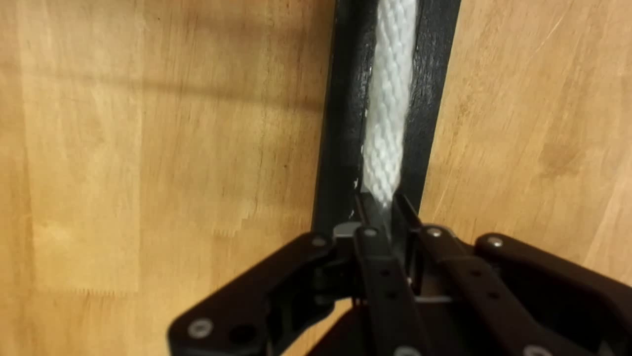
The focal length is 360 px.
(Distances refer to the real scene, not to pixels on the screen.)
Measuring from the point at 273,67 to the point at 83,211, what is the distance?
180 millimetres

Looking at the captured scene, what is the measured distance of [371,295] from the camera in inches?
3.46

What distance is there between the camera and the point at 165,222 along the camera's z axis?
28.3 centimetres

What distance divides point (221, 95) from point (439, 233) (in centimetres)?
18.9

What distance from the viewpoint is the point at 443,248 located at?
11.8cm

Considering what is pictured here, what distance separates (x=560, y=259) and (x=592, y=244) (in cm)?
27.3

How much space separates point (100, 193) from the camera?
272 millimetres

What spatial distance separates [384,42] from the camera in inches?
6.31

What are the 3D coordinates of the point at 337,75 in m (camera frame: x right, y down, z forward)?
(0.012, -0.060, 0.207)

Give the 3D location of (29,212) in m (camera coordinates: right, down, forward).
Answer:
(-0.216, 0.025, 0.272)

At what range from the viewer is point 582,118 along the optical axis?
287 mm

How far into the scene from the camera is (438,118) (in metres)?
0.277

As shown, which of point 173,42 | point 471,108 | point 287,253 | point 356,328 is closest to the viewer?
point 356,328

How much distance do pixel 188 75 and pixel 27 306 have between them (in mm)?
232

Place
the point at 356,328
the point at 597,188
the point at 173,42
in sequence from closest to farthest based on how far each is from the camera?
the point at 356,328, the point at 173,42, the point at 597,188

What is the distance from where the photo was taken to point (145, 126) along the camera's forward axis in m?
0.260

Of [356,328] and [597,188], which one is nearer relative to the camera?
[356,328]

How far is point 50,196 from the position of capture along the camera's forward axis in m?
0.270

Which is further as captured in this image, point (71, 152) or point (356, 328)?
point (71, 152)

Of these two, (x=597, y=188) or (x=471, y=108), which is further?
(x=597, y=188)

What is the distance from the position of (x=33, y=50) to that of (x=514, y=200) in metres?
0.372

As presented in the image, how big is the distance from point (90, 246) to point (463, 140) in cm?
30.4

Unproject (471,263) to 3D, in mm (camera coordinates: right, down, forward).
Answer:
(43, 23, 101)
